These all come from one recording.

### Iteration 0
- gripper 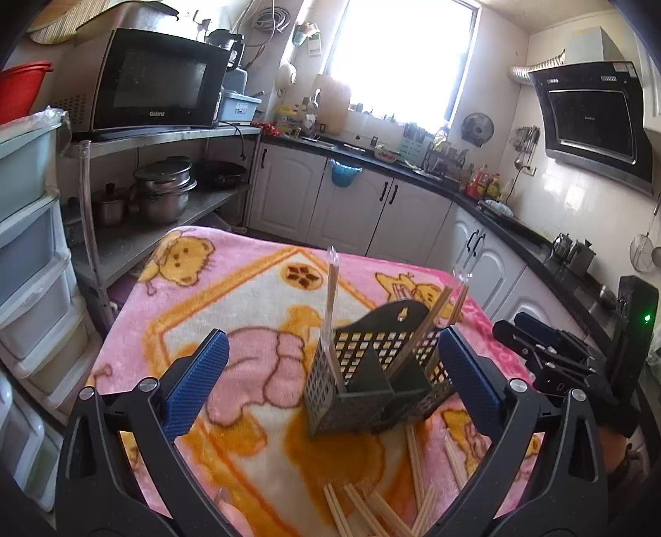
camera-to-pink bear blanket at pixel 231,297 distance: 41.4cm.
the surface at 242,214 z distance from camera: 156.0cm.

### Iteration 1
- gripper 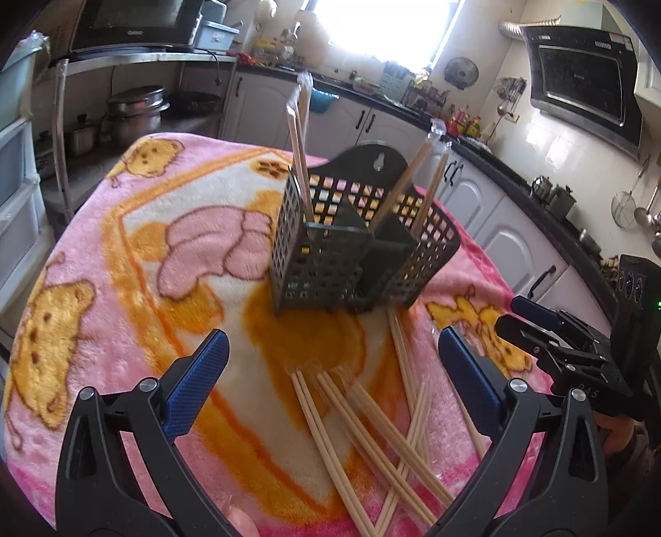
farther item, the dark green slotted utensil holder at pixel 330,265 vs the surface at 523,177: The surface at 523,177.
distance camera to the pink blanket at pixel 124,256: 21.4cm.
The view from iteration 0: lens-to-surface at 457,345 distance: 9.3cm.
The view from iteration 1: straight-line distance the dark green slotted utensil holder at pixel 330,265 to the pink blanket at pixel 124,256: 22.8cm.

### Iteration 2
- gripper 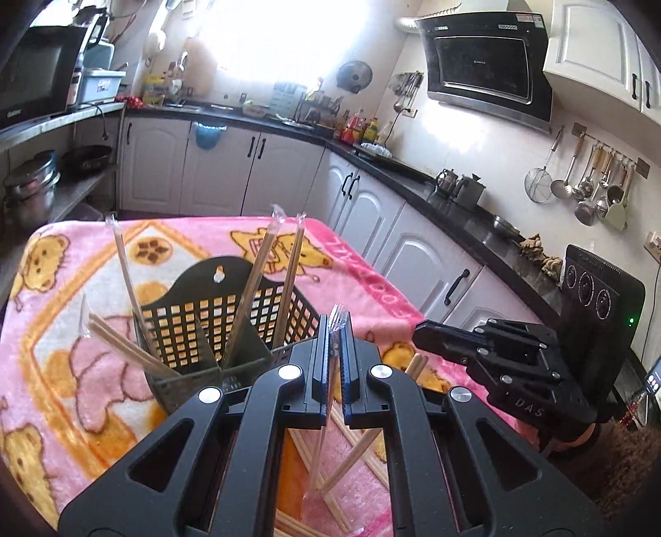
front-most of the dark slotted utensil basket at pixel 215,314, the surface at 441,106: The dark slotted utensil basket at pixel 215,314.
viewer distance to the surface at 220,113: 122.2cm.
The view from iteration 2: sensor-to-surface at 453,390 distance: 6.5cm.

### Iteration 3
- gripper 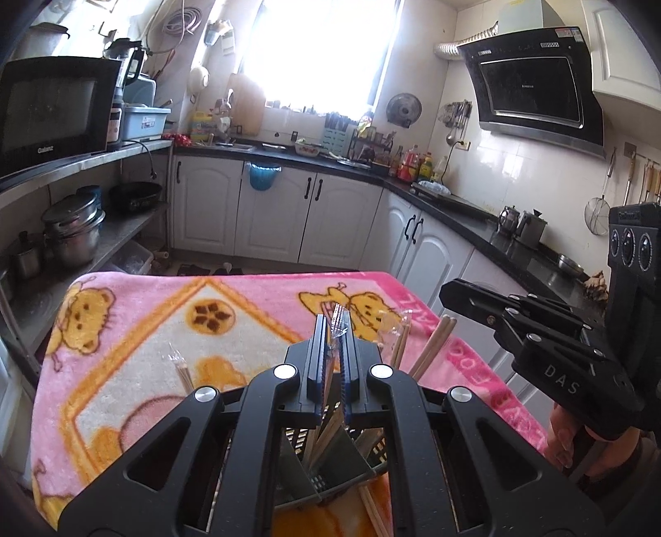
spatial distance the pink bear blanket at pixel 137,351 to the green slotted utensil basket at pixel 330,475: 31.5cm.
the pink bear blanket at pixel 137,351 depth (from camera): 28.3cm.
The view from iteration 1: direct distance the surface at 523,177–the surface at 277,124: 155.7cm.
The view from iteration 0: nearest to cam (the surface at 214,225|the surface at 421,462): The surface at 421,462.

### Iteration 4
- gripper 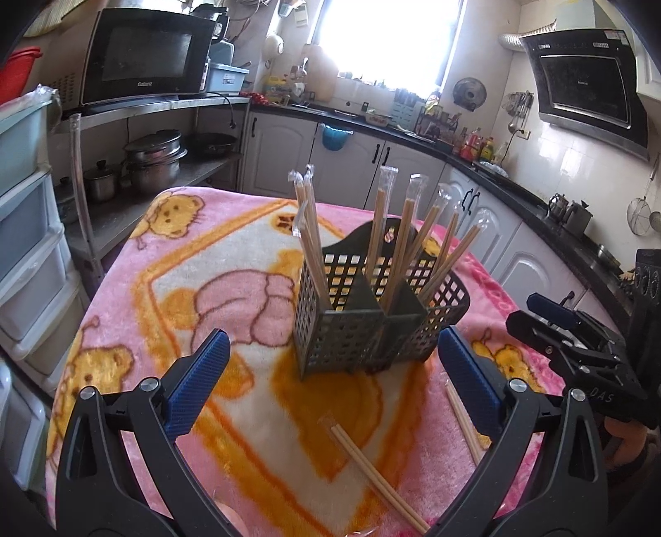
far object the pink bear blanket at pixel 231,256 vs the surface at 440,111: The surface at 440,111.
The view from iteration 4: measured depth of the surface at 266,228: 48.3cm.
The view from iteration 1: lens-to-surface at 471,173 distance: 96.7cm.
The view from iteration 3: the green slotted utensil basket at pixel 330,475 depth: 18.4cm.
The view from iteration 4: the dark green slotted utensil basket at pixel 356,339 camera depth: 23.7cm.
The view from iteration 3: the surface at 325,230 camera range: 153.2cm.
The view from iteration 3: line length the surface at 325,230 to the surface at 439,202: 70.9cm.
